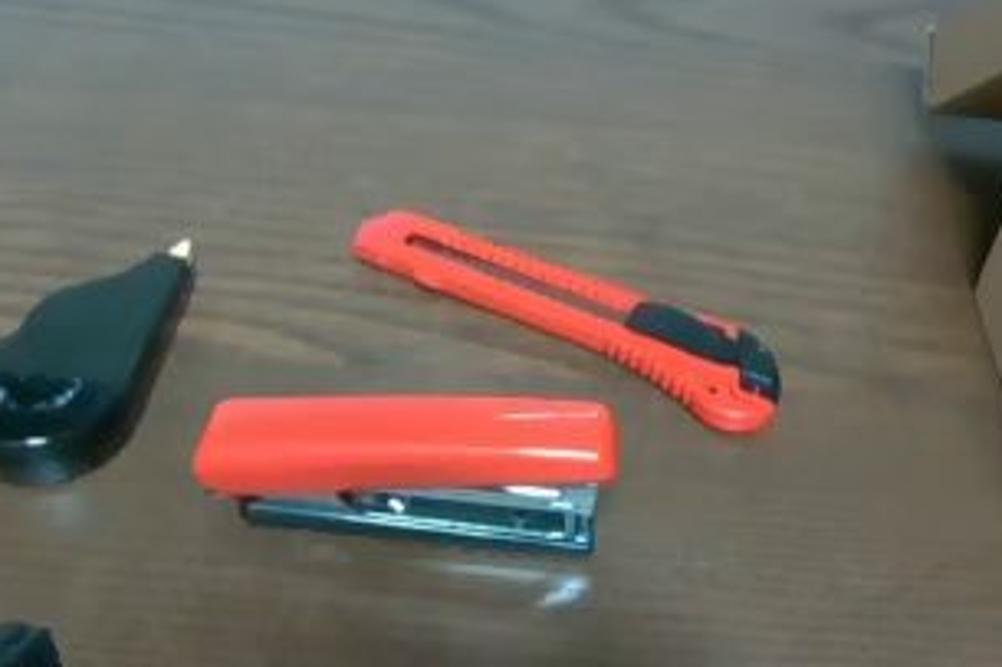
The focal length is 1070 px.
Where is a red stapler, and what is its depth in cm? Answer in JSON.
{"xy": [402, 464], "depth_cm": 25.6}
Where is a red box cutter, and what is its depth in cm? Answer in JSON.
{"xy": [694, 356], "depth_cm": 31.9}
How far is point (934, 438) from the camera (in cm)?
31.8
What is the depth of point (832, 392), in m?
0.329
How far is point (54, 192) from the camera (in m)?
0.375
